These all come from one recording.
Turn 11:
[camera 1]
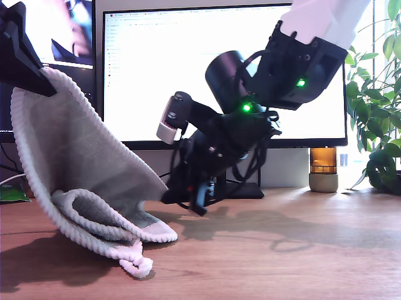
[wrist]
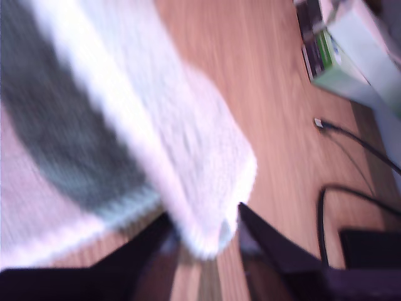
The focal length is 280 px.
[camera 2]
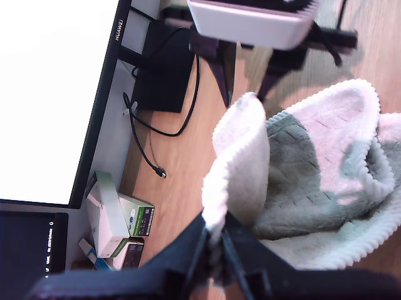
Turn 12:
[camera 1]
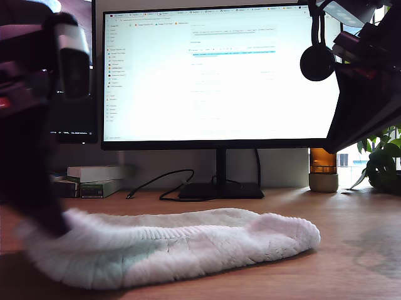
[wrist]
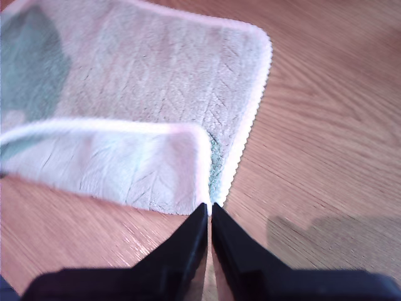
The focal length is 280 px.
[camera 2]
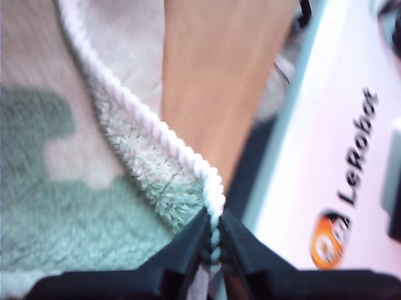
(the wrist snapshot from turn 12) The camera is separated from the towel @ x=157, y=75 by 28cm.
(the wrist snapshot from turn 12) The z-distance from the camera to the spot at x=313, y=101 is 25cm.
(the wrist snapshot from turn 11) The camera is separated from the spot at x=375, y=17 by 32cm.
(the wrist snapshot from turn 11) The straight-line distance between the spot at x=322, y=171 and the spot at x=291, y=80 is 10cm.
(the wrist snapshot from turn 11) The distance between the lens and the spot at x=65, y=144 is 14cm.
